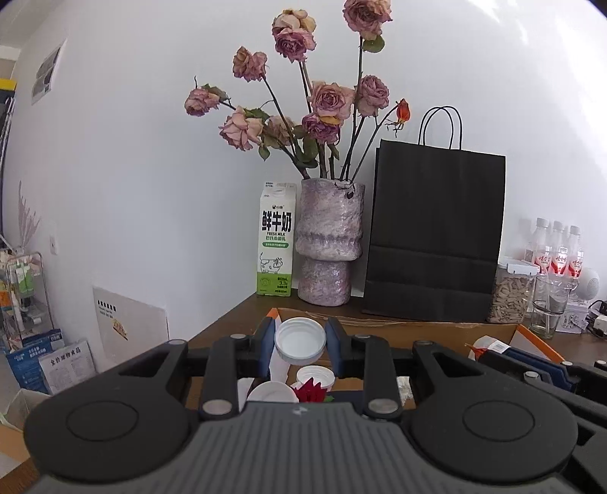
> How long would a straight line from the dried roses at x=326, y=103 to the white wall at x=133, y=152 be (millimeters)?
689mm.
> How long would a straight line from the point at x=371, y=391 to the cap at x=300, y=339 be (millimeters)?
68mm.
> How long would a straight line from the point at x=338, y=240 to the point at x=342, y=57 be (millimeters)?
441mm.
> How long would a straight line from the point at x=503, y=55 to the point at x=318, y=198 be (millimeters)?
619mm.
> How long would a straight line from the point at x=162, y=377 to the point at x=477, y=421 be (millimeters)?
82mm.
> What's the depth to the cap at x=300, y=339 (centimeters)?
13.1cm.
